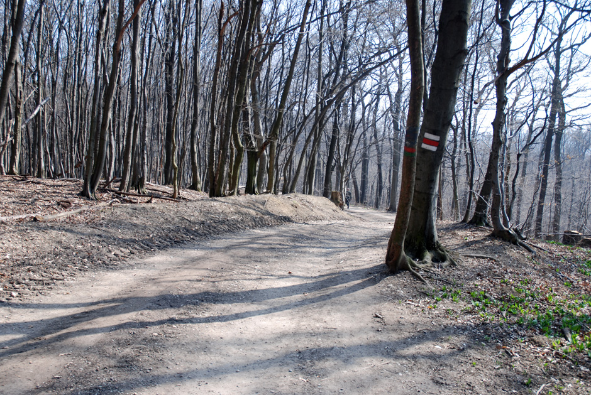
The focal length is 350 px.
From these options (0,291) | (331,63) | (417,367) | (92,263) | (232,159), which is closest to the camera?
(417,367)

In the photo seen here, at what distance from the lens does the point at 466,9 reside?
599 centimetres

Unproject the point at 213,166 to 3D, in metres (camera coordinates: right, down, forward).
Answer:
(-3.34, -1.25, 14.09)

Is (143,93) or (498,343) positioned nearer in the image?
(498,343)

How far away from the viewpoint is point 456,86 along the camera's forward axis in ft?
20.1

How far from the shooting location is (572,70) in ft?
53.5

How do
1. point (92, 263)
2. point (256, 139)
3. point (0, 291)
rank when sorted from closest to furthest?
point (0, 291) → point (92, 263) → point (256, 139)

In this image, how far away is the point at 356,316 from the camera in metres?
4.36

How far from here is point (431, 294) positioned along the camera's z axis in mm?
5043

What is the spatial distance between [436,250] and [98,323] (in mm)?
5370

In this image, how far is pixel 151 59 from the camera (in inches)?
691

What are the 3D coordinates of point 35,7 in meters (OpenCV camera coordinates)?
(-13.87, -10.13, 18.48)

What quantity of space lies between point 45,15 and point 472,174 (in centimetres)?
2277

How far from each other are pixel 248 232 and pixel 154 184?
32.5 ft

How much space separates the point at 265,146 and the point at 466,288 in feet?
36.2

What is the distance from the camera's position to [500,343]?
12.4ft

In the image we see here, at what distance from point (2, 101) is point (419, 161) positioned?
9.88 metres

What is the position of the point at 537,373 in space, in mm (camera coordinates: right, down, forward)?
(2253, 1641, 3229)

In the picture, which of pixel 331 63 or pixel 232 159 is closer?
pixel 232 159

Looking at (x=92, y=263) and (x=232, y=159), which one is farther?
(x=232, y=159)

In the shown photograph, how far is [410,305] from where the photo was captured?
468 cm

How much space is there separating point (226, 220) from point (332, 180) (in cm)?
5915

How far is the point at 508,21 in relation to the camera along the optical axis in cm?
854
